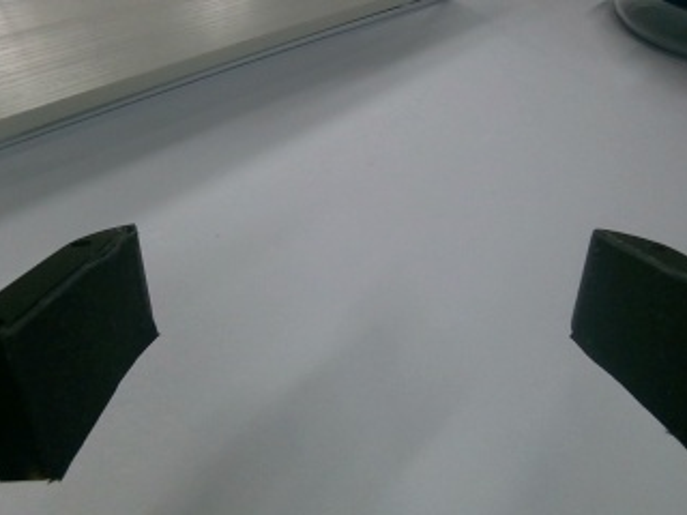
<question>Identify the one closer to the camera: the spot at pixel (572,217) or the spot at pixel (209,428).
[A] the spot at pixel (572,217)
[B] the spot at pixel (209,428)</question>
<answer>[B]</answer>
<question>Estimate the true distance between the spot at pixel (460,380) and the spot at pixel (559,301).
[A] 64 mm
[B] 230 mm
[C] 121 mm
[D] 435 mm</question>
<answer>[A]</answer>
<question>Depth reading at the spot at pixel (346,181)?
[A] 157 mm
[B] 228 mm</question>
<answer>[B]</answer>
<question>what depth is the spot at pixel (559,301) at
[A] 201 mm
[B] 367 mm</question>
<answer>[A]</answer>
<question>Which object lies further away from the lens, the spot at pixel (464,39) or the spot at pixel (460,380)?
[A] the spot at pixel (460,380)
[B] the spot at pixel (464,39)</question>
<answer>[B]</answer>
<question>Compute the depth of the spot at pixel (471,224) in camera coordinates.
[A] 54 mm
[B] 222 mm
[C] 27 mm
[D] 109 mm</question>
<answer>[B]</answer>
